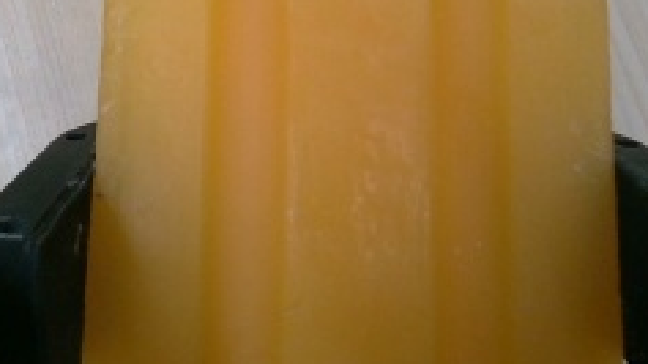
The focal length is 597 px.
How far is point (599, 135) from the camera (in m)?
0.075
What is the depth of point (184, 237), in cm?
7.3
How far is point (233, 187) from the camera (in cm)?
7.4
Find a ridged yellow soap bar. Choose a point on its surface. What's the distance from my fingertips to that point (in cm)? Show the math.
Where the fingertips would meet: pixel (327, 144), depth ≈ 11.2 cm
Ridged yellow soap bar: pixel (346, 151), depth ≈ 7.2 cm
Ahead = object depth - fingertip depth = 7.2 - 11.2 = -4.0 cm
Right of the fingertips ≈ -0.1 cm
Down from the fingertips ≈ -0.1 cm
Total distance = √(ahead² + right² + down²) = √((-4.0)² + (-0.1)² + (-0.1)²) = 4.0 cm
